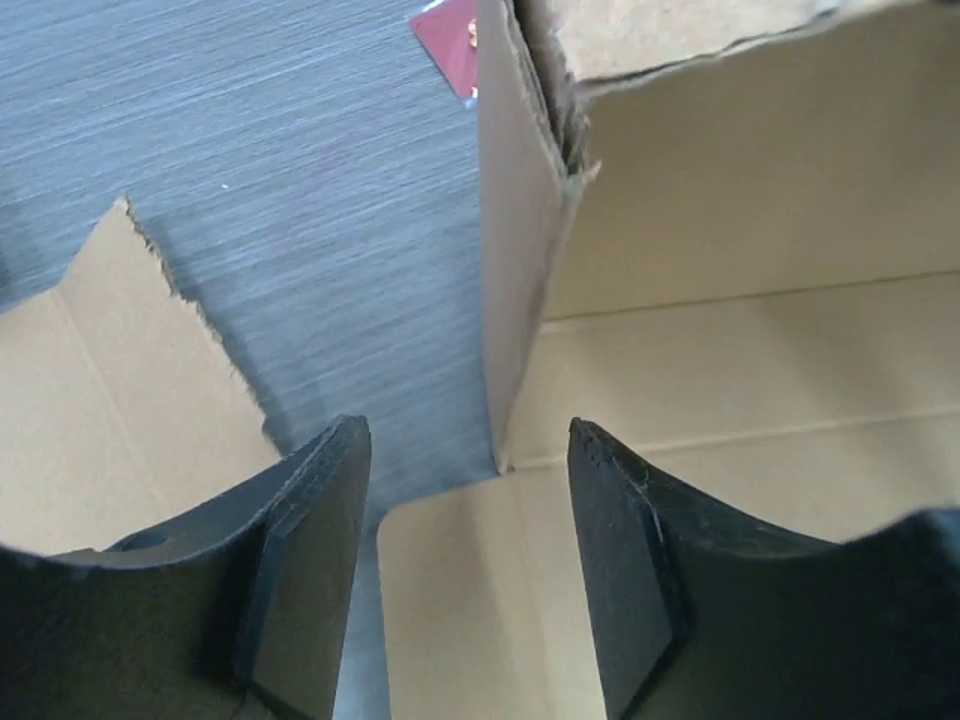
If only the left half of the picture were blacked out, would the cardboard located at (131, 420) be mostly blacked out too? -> Yes.
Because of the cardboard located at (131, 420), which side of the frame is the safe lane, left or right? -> Right.
